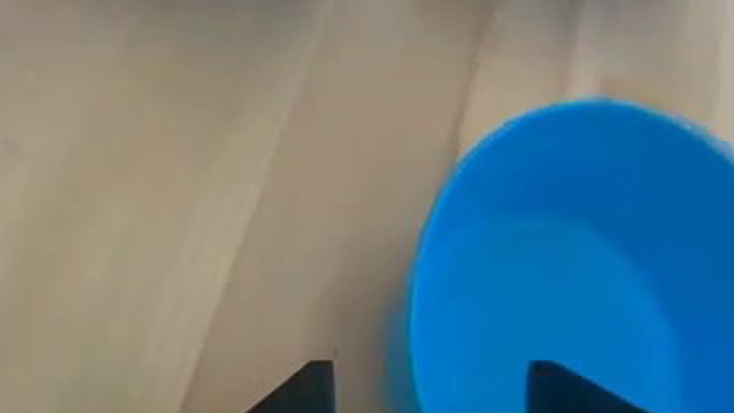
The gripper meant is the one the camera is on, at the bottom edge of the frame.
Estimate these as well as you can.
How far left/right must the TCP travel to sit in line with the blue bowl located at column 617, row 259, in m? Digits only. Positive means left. -0.074
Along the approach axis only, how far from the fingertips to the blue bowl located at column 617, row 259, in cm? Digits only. 10.7
